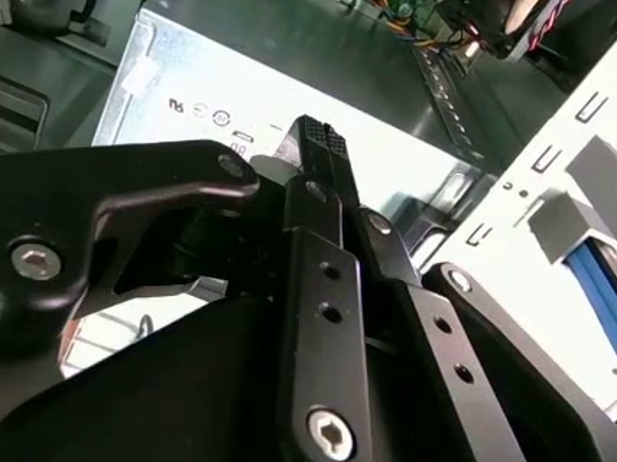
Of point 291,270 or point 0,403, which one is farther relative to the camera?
point 291,270

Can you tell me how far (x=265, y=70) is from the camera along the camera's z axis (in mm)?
197

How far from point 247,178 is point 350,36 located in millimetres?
187

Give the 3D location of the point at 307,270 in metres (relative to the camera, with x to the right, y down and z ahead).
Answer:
(0.000, 0.006, 0.090)

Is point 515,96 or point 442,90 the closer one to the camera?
point 515,96

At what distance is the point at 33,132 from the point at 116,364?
174 millimetres

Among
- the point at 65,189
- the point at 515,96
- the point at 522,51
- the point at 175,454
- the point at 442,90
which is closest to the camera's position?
the point at 175,454

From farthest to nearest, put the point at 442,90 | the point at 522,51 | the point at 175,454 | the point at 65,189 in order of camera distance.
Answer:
the point at 442,90 > the point at 522,51 > the point at 65,189 > the point at 175,454

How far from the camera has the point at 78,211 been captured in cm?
8.1

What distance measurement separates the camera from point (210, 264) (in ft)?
0.38

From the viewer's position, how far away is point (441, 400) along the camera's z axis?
3.07 inches

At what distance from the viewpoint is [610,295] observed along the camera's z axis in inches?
14.01

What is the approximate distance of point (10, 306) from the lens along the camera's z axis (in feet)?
0.21

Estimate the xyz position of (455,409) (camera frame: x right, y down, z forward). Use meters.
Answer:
(0.019, 0.023, 0.076)

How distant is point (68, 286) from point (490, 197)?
0.564ft

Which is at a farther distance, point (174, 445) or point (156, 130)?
point (156, 130)

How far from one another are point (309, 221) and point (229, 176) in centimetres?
1.8

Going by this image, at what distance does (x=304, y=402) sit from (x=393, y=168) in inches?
6.46

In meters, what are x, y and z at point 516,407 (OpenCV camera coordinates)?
(0.035, 0.030, 0.100)

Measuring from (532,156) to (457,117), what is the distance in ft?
0.20

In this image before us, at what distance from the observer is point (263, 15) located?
0.24 metres

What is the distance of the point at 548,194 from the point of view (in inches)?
16.19

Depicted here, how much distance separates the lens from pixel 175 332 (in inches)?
3.16
